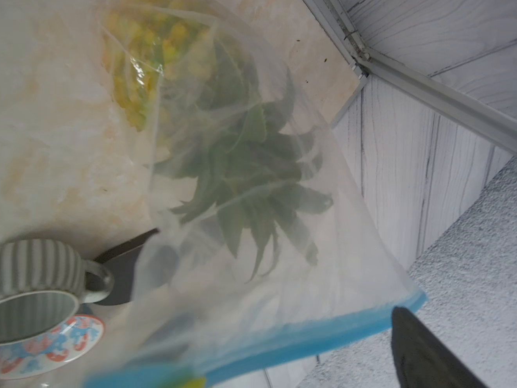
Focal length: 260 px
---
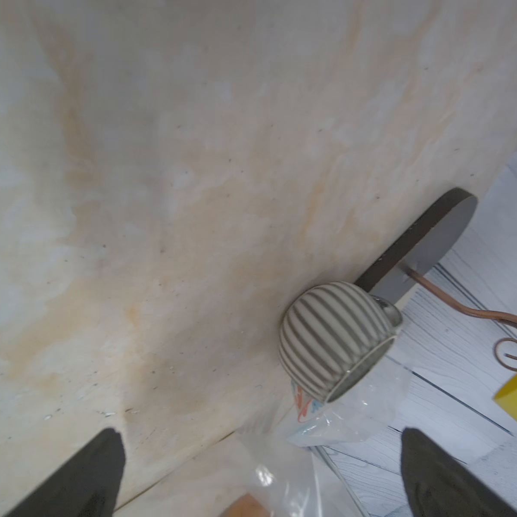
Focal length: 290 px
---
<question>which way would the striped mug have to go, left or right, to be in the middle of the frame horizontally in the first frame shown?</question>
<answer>Right.</answer>
